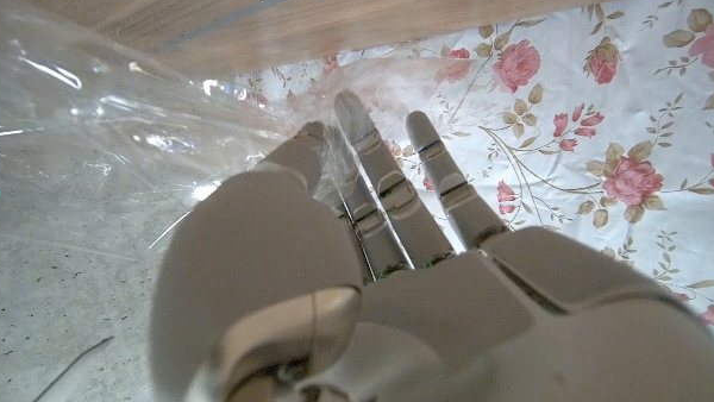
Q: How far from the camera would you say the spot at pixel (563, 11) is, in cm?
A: roughly 35.9cm
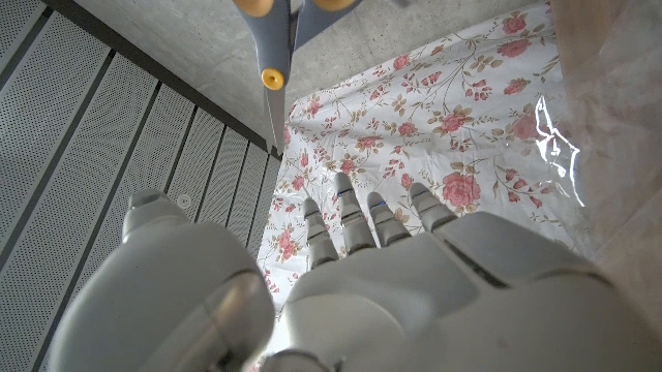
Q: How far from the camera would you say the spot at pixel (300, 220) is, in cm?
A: roughly 80.8cm
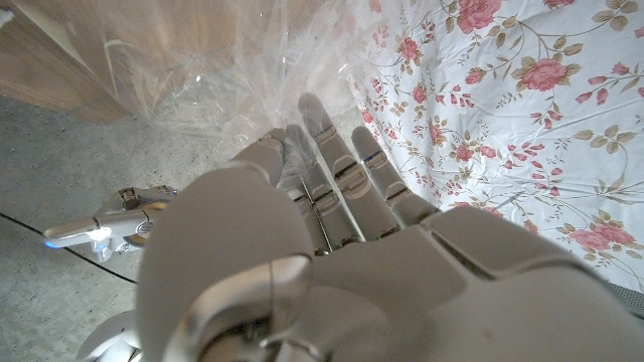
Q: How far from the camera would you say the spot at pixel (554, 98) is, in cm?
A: roughly 44.6cm
